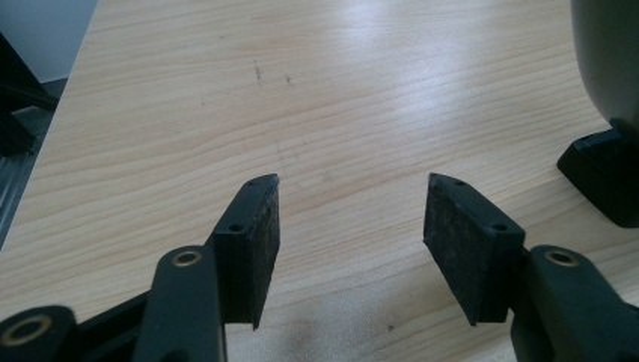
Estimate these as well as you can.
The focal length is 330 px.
Can you tell if the point at 142,260 is closer to the camera than the point at 505,38?
Answer:
Yes.
how far away is the point at 492,269 from the camera in this shot
Reply in plain English.
Answer:
The estimated depth of the point at 492,269 from the camera is 7 centimeters.
What's the depth of the point at 588,26 in this frame? Reply in plain English.
Answer:
Along the camera's viewing axis, the point at 588,26 is 11 centimeters out.
Which is nearer in depth, the point at 321,67 or the point at 294,199? Reply in plain English.
Answer:
From the camera's viewpoint, the closer of the point at 321,67 and the point at 294,199 is the point at 294,199.
I want to know how far the point at 418,73 is from the camera. Reply in plain English.
Answer:
The range from the camera to the point at 418,73 is 24 centimeters.
Q: distance between the point at 588,26 and the point at 418,73? Reply in plain English.
Answer:
The direct distance between the point at 588,26 and the point at 418,73 works out to 13 centimeters.
For the log: distance between the point at 492,269 and the point at 142,260? Reply in plain English.
Answer:
Going straight from the point at 492,269 to the point at 142,260 covers 15 centimeters.
